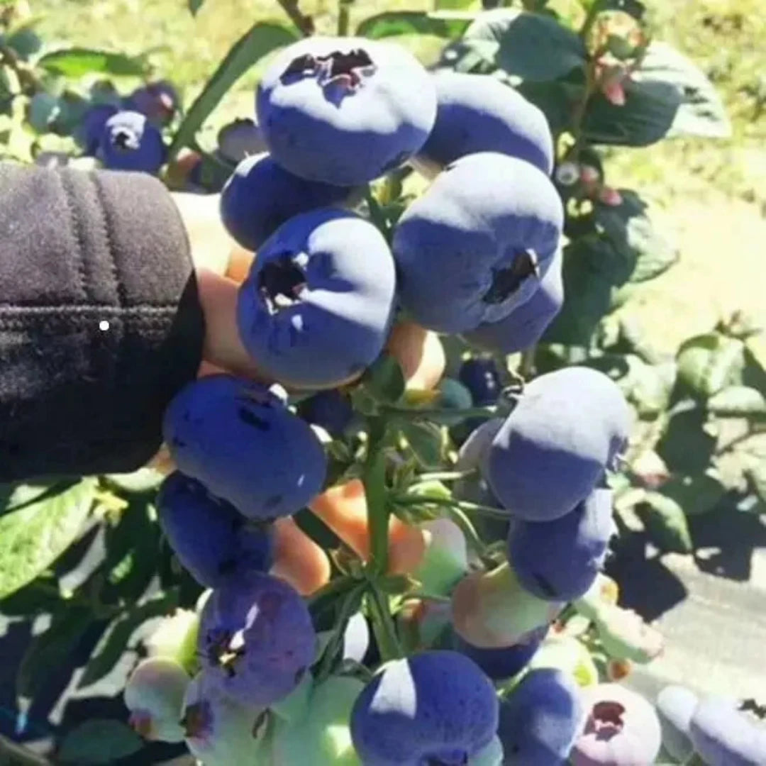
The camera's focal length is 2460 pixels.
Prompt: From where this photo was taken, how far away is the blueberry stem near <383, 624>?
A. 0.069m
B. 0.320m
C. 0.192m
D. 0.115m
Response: B.

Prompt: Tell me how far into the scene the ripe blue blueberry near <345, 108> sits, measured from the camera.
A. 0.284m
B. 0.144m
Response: A.

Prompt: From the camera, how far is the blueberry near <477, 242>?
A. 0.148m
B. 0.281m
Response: B.

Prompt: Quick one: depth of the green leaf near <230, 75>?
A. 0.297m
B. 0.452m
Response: B.

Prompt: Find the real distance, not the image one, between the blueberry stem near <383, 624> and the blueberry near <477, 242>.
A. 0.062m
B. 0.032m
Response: A.

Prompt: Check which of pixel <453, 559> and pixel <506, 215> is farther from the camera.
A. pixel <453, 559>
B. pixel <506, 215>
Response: A.

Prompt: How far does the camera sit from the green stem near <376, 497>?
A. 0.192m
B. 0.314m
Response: B.

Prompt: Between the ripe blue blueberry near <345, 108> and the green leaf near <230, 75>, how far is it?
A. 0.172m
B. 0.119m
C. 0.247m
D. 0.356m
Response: A.

